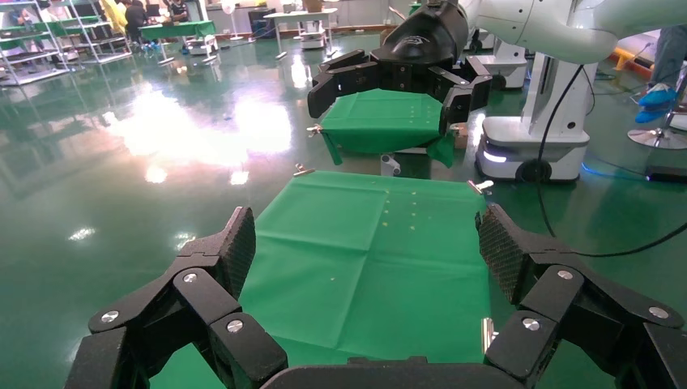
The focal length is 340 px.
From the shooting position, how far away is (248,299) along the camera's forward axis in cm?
61.0

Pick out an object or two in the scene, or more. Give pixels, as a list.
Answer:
- green cloth (364, 260)

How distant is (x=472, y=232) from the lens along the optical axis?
71.7cm
